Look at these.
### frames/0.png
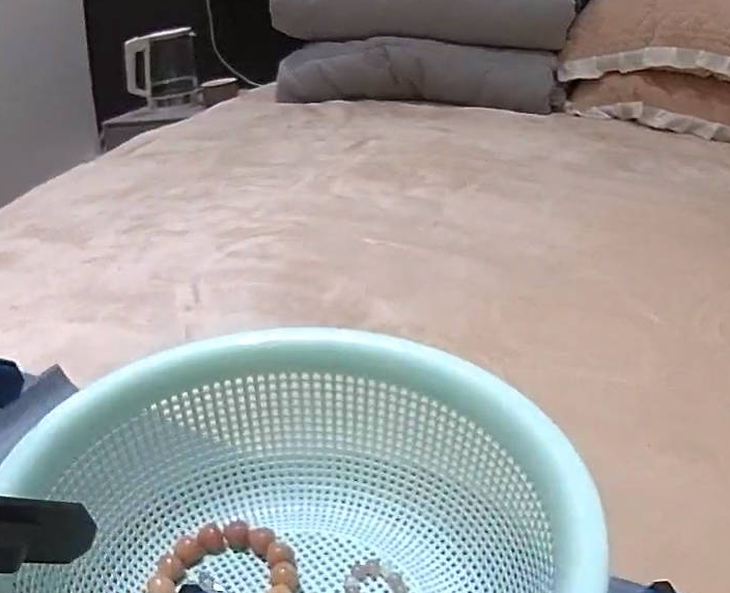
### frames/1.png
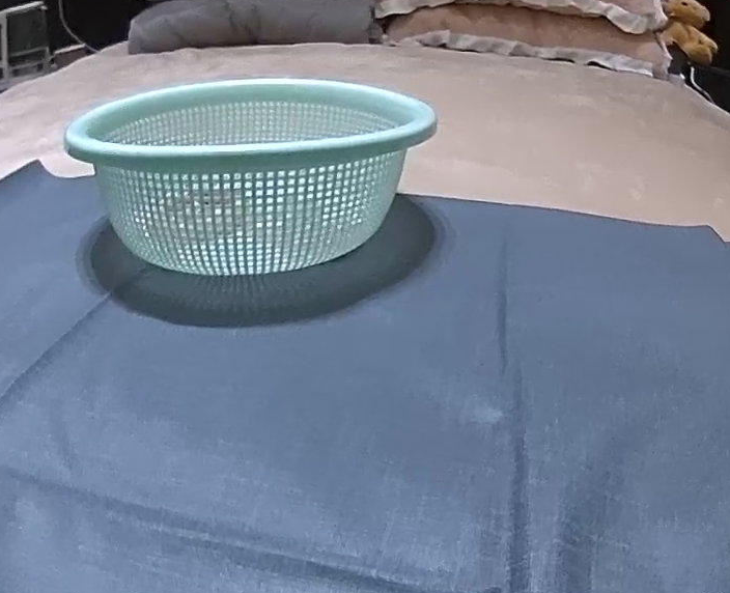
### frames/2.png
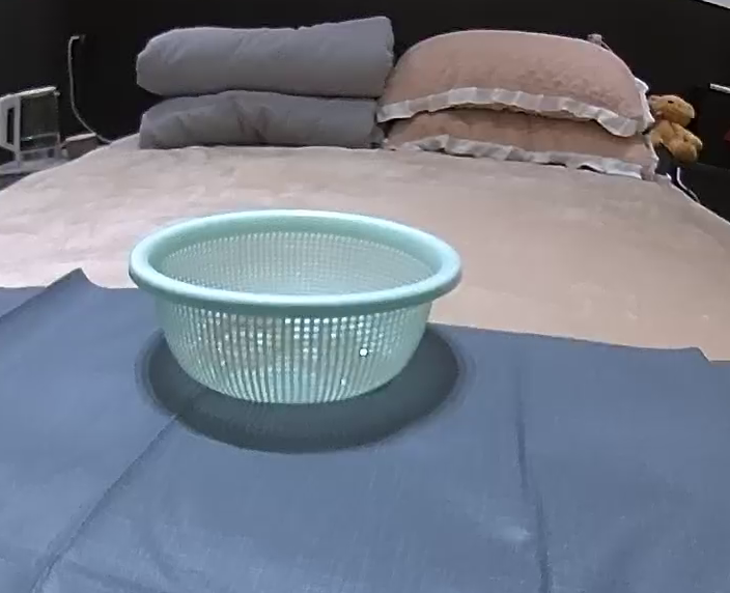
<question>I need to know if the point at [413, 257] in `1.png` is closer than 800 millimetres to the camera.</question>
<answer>yep</answer>
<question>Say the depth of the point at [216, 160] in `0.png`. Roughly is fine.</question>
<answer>about 905 millimetres</answer>
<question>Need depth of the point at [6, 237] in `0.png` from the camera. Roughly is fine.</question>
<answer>about 697 millimetres</answer>
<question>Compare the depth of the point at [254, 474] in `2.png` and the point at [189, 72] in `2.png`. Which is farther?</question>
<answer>the point at [189, 72] in `2.png`</answer>
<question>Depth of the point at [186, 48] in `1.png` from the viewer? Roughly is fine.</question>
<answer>about 1408 millimetres</answer>
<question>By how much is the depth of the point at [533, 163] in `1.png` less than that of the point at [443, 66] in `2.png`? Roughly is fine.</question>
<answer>990 millimetres</answer>
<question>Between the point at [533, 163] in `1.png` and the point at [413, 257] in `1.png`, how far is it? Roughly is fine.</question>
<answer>about 236 millimetres</answer>
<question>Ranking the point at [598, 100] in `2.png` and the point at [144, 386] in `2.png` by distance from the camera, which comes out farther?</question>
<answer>the point at [598, 100] in `2.png`</answer>
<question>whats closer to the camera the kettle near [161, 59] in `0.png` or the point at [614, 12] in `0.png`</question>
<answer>the point at [614, 12] in `0.png`</answer>
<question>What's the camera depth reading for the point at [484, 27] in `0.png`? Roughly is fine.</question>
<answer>about 1178 millimetres</answer>
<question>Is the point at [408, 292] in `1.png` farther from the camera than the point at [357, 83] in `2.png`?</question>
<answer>nope</answer>
